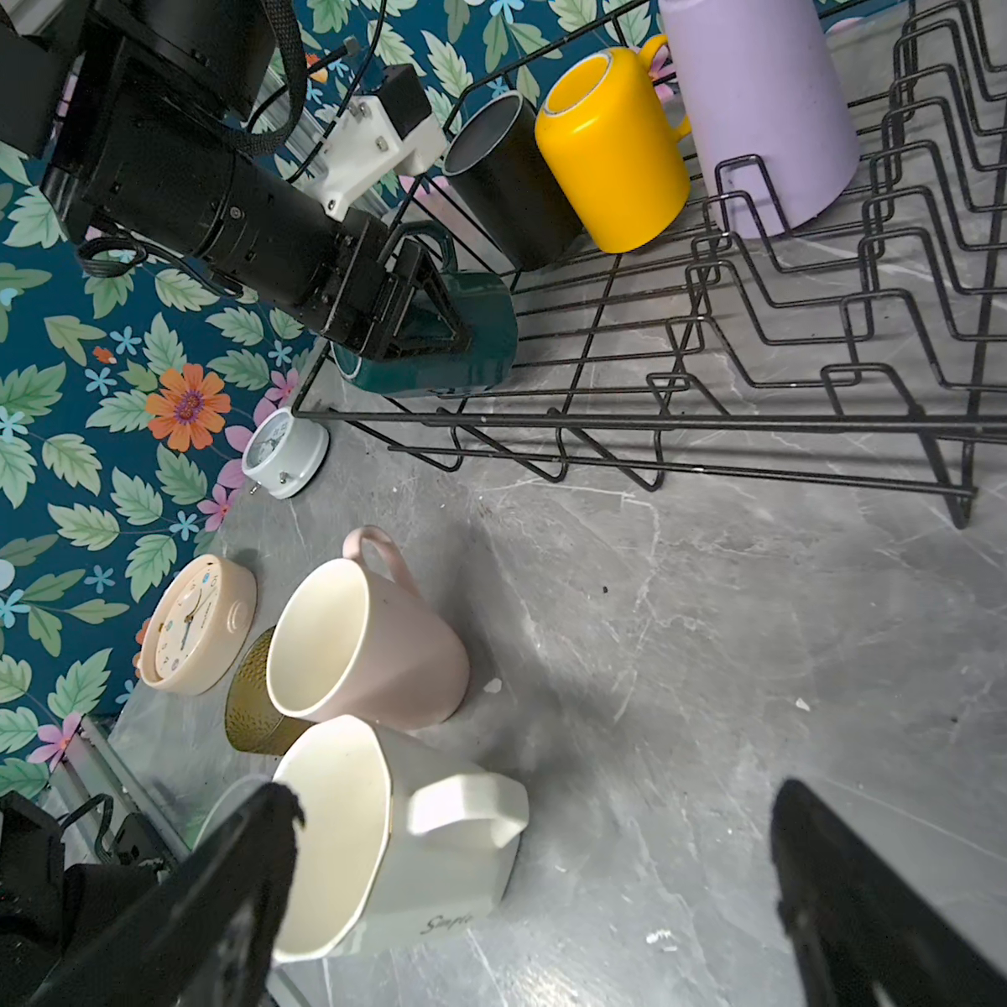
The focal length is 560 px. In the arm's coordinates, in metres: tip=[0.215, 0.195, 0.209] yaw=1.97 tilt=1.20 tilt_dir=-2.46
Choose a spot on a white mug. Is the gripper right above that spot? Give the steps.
White mug: pixel (413, 826)
Spot straight below the gripper: (806, 877)
Offset right in the picture: about -0.120 m
Offset up in the picture: about 0.016 m
Picture right, in the arm's axes = (cos(yaw), sin(yaw)) = (cos(1.97), sin(1.97)) = (-0.389, 0.921)
Picture up, in the arm's axes = (-sin(yaw), cos(yaw)) = (-0.921, -0.389)
Move = offset right * picture right + offset up * picture up = -0.120 * (-0.389, 0.921) + 0.016 * (-0.921, -0.389) = (0.032, -0.117) m
Goal = tip + move = (0.215, 0.195) + (0.032, -0.117) = (0.247, 0.078) m
Distance to move = sqrt(0.032^2 + (-0.117)^2) = 0.121 m
Lined up (within 0.02 m)? 0.121 >= 0.02, so no
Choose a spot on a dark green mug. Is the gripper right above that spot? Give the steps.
Dark green mug: pixel (468, 372)
Spot straight below the gripper: (806, 877)
Offset right in the picture: about -0.123 m
Offset up in the picture: about 0.277 m
Picture right, in the arm's axes = (cos(yaw), sin(yaw)) = (cos(1.97), sin(1.97)) = (-0.389, 0.921)
Picture up, in the arm's axes = (-sin(yaw), cos(yaw)) = (-0.921, -0.389)
Move = offset right * picture right + offset up * picture up = -0.123 * (-0.389, 0.921) + 0.277 * (-0.921, -0.389) = (-0.207, -0.221) m
Goal = tip + move = (0.215, 0.195) + (-0.207, -0.221) = (0.008, -0.026) m
Distance to move = sqrt((-0.207)^2 + (-0.221)^2) = 0.303 m
Lined up (within 0.02 m)? 0.303 >= 0.02, so no
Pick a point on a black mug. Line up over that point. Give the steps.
Black mug: pixel (497, 169)
Spot straight below the gripper: (806, 877)
Offset right in the picture: about -0.070 m
Offset up in the picture: about 0.405 m
Picture right, in the arm's axes = (cos(yaw), sin(yaw)) = (cos(1.97), sin(1.97)) = (-0.389, 0.921)
Picture up, in the arm's axes = (-sin(yaw), cos(yaw)) = (-0.921, -0.389)
Move = offset right * picture right + offset up * picture up = -0.070 * (-0.389, 0.921) + 0.405 * (-0.921, -0.389) = (-0.346, -0.222) m
Goal = tip + move = (0.215, 0.195) + (-0.346, -0.222) = (-0.131, -0.027) m
Distance to move = sqrt((-0.346)^2 + (-0.222)^2) = 0.411 m
Lined up before the move (within 0.02 m)? 0.411 >= 0.02, so no
